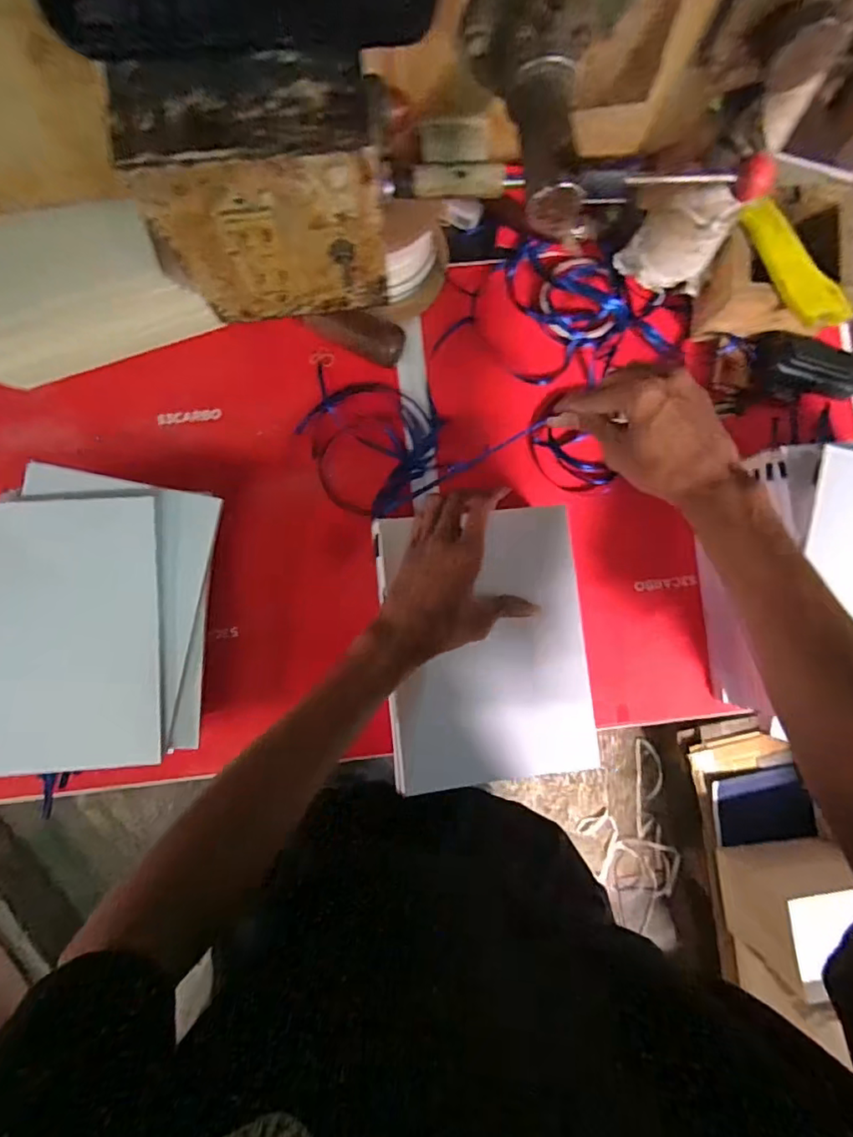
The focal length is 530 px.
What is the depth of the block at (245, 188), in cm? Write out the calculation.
Opposite edges: (114, 167), (379, 167)
Physical size ≈ 15.1 cm
Apparent size = 379 - 114 = 265 px
Depth = focal length × physical size / apparent size = 530 × 15.1 / 265 = 30.2 cm
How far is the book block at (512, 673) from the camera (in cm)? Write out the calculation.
Opposite edges: (498, 510), (522, 781)
Physical size ≈ 23.2 cm
Apparent size = √((522 - 498)² + (781 - 510)²) = 272 px
Depth = focal length × physical size / apparent size = 530 × 23.2 / 272 = 45.2 cm
